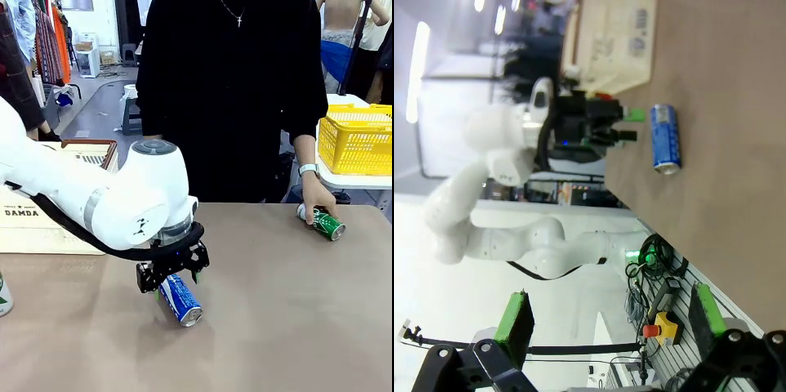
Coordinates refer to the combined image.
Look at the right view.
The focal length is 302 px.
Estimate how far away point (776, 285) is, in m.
0.307
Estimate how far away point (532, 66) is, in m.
1.642
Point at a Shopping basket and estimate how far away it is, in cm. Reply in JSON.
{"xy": [620, 49], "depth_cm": 68.6}
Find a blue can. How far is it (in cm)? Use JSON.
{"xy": [665, 139], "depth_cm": 55.7}
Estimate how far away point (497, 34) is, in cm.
189.1
